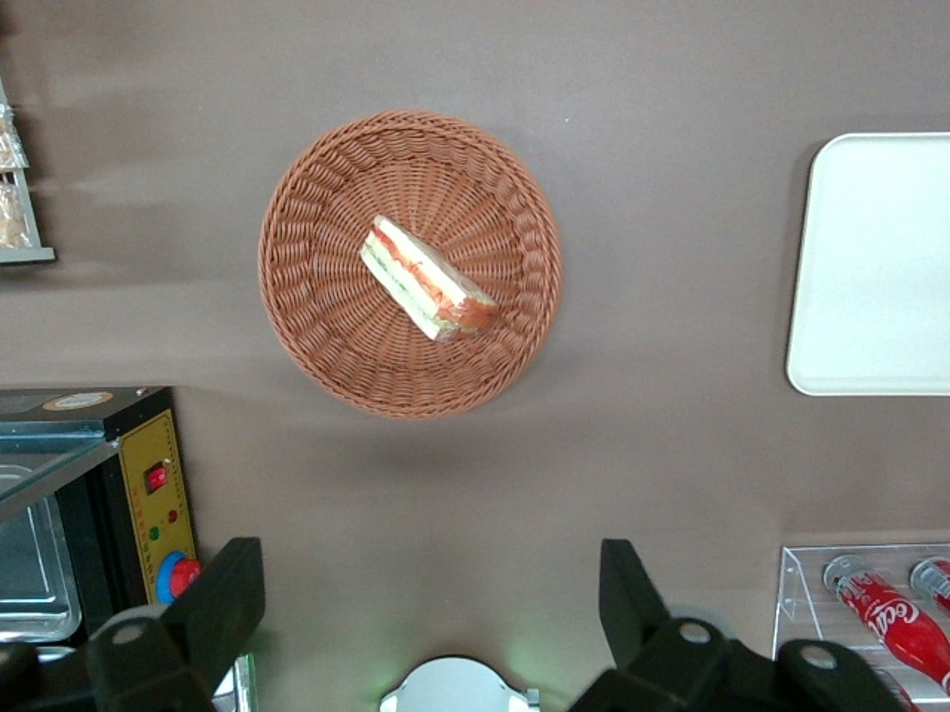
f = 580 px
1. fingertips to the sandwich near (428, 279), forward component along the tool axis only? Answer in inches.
Approx. 14.0 inches.
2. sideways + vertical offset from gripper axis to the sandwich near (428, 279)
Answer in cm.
Left: 3.0 centimeters / up: 6.8 centimeters.
